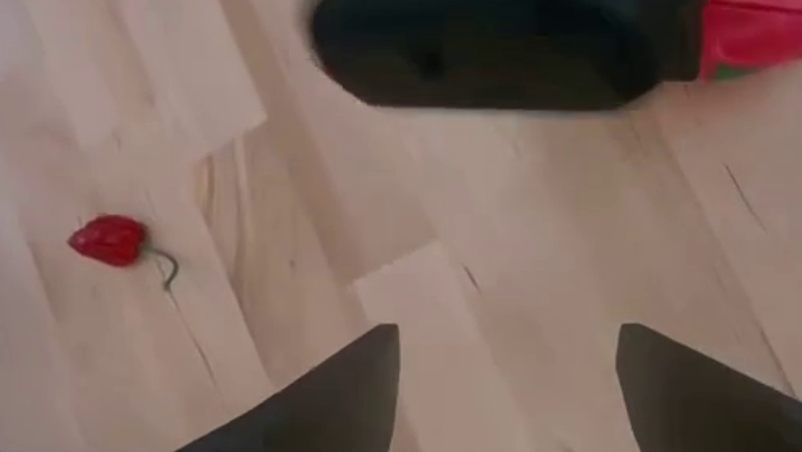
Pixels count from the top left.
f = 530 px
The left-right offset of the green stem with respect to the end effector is 15 cm left.
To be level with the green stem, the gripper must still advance 12 cm.
